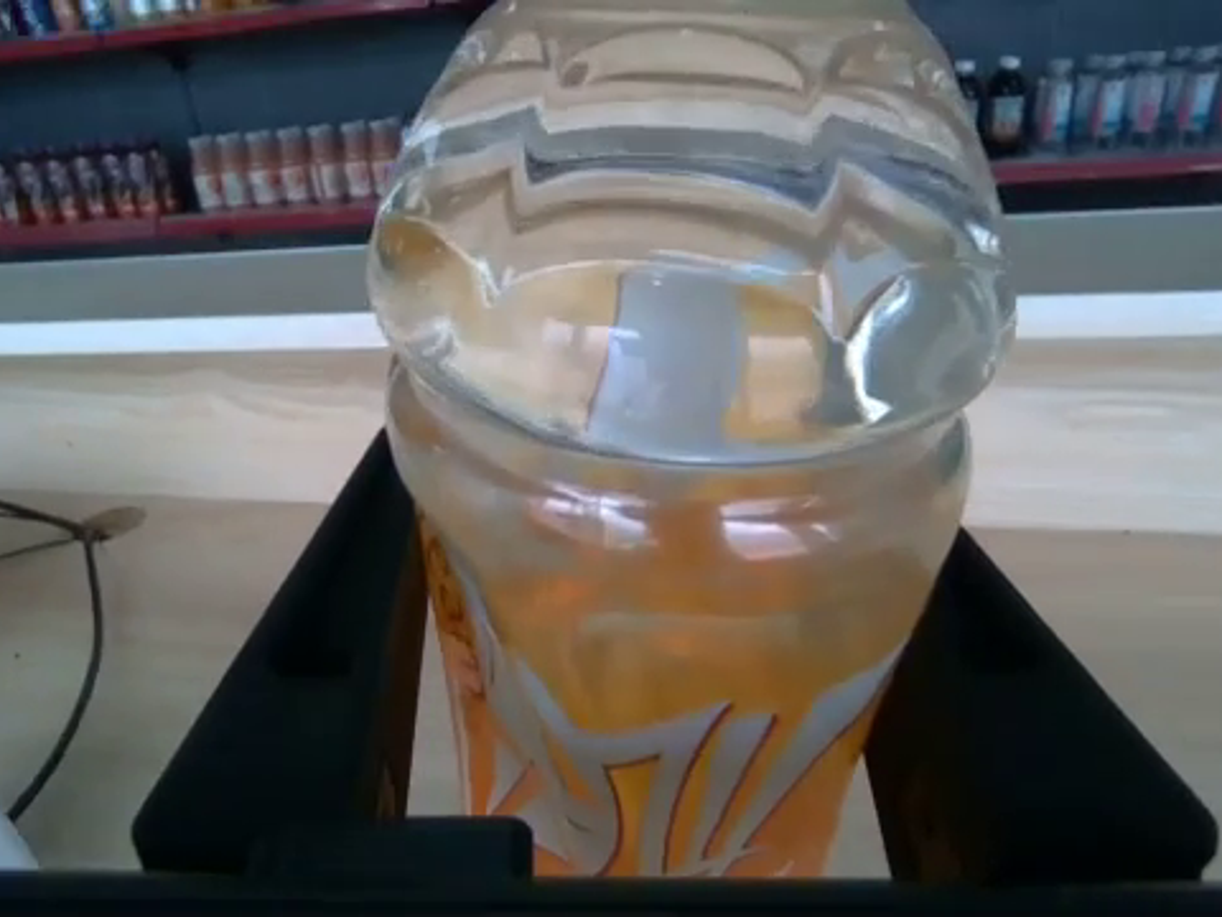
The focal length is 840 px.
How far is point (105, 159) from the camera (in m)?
1.815
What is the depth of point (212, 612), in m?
0.462
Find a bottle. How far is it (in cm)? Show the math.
Pixel: (1006, 87)
Opposite edges: (1004, 154), (1009, 58)
Apparent size = √((1009 − 1004)² + (154 − 58)²) = 96 px
Real size ≈ 16.5 cm
Distance = focal length × real size / apparent size = 840 × 16.5 / 96 = 144.4 cm
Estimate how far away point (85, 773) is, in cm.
36.6
